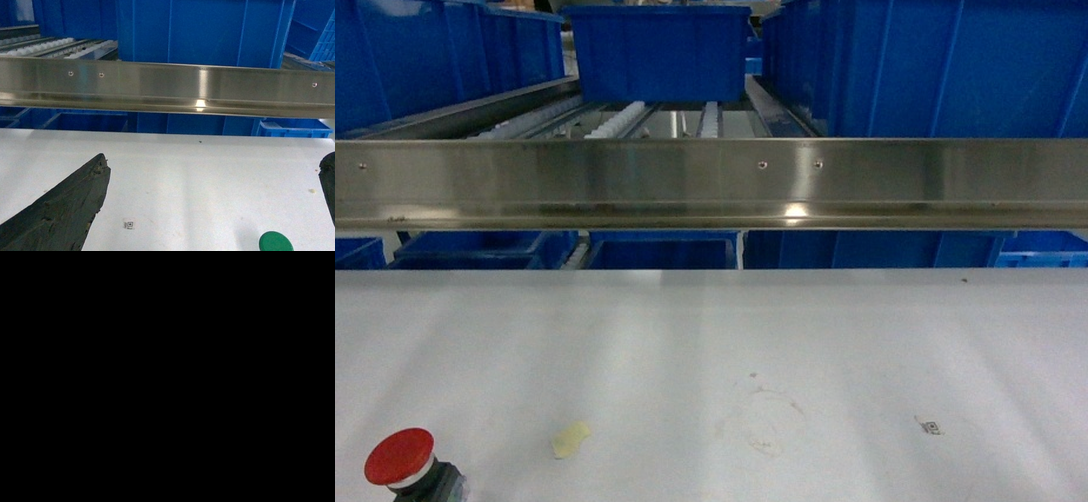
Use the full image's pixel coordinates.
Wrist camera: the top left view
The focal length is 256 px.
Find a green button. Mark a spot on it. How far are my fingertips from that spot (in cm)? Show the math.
Where the fingertips would meet: at (213, 161), depth ≈ 10.1 cm
Green button: at (276, 243), depth ≈ 29.8 cm
Ahead = object depth − fingertip depth = 29.8 − 10.1 = 19.7 cm
Right of the fingertips ≈ 9.2 cm
Down from the fingertips ≈ 14.3 cm
Straight-line distance = √(ahead² + right² + down²) = √(19.7² + 9.2² + 14.3²) = 26.0 cm
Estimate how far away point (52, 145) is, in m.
0.53
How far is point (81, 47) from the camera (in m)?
0.88
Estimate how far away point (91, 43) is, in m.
0.93
